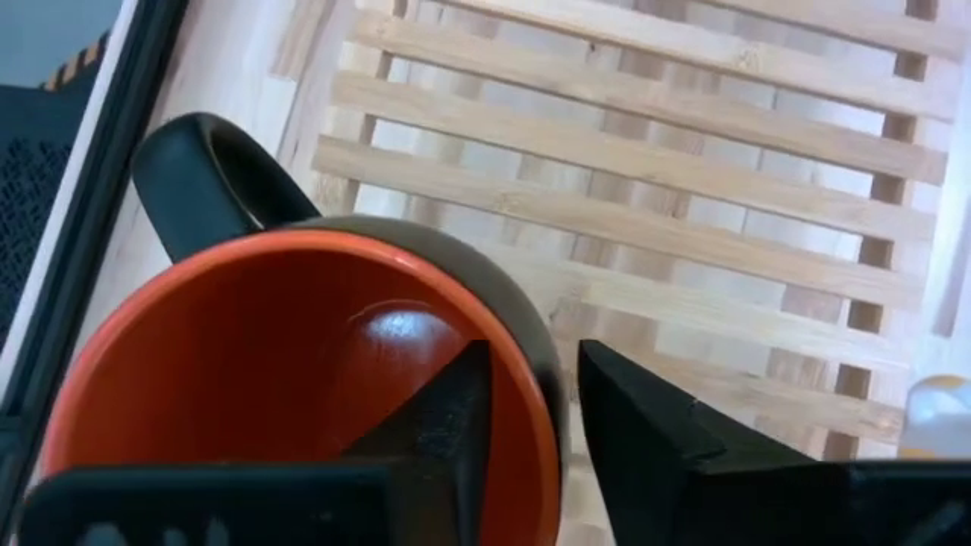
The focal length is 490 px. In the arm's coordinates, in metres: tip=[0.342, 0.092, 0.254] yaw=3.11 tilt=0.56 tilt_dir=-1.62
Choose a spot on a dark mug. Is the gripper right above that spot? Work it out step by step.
Dark mug: at (304, 364)
Where the gripper would land: (535, 363)
Gap right in the image ≈ -0.066 m
Gap up in the image ≈ 0.002 m
Image right, in the arm's axes = (cos(yaw), sin(yaw)) = (cos(3.11), sin(3.11)) = (-1.000, 0.032)
Image up, in the arm's axes = (-sin(yaw), cos(yaw)) = (-0.032, -1.000)
Move = gap right * image right + gap up * image up = -0.066 * (-1.000, 0.032) + 0.002 * (-0.032, -1.000) = (0.066, -0.004) m
Target = tip + move = (0.342, 0.092) + (0.066, -0.004) = (0.408, 0.088) m
Length of the move = sqrt(0.066^2 + (-0.004)^2) = 0.066 m
Lined up (within 0.02 m)? 0.066 >= 0.02, so no
